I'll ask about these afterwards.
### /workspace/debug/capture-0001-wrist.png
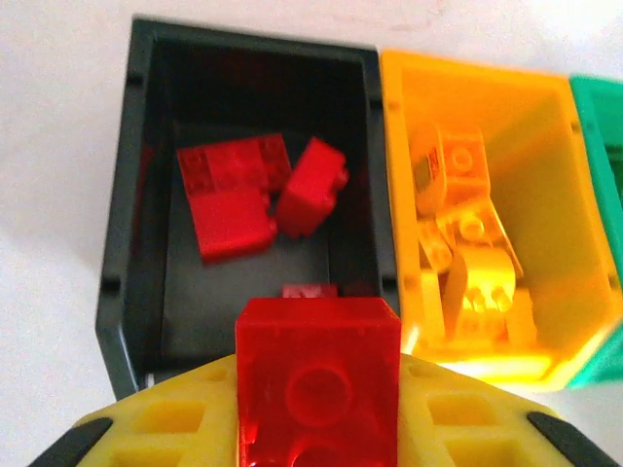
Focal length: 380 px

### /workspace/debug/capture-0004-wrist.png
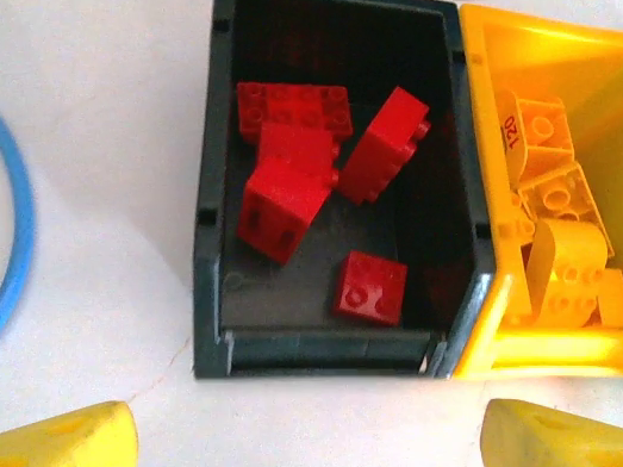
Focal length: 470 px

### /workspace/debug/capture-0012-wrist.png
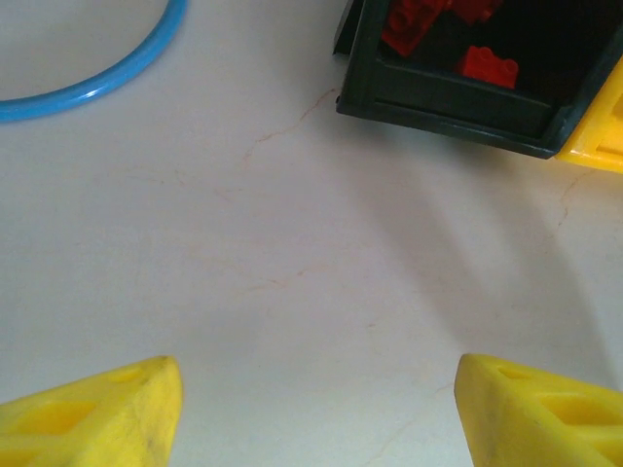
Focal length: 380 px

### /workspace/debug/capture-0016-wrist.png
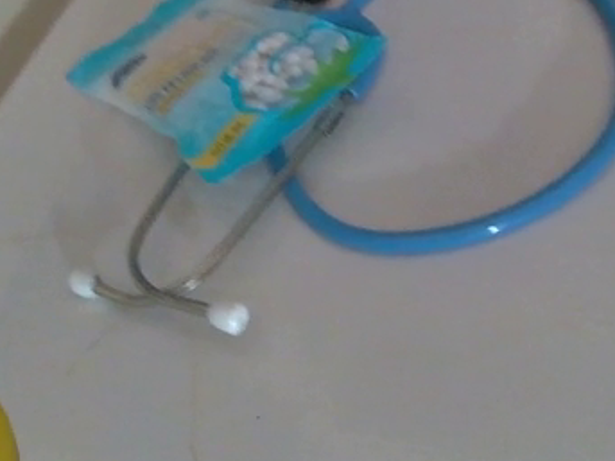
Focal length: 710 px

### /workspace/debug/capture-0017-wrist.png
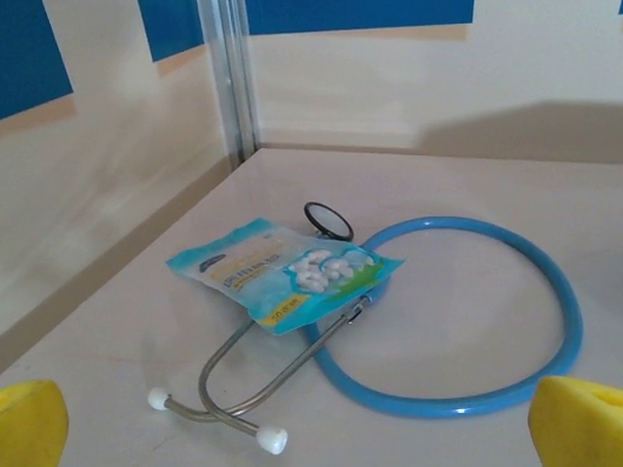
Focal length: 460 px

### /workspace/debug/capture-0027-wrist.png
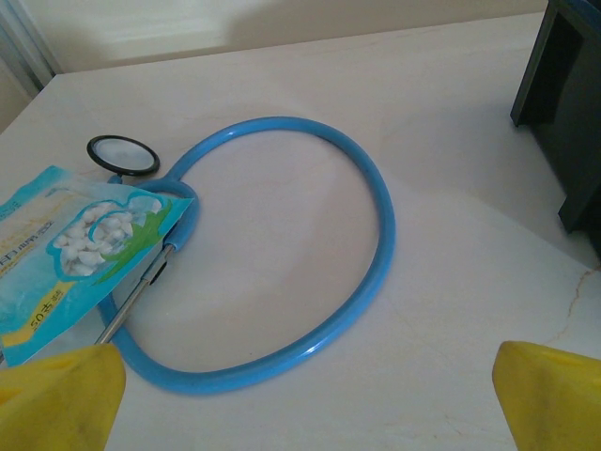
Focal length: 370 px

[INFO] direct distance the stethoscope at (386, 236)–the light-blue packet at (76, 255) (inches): 5.8
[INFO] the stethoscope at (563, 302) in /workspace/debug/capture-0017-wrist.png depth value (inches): 11.3
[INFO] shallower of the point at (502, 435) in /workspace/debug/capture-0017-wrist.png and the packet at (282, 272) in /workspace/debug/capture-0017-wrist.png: point at (502, 435) in /workspace/debug/capture-0017-wrist.png
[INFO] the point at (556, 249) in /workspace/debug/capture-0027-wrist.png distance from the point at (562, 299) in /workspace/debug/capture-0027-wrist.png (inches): 1.1
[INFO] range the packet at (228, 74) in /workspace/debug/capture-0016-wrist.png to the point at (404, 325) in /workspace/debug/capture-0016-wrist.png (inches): 5.2
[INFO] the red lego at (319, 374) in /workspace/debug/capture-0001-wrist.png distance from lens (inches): 2.7
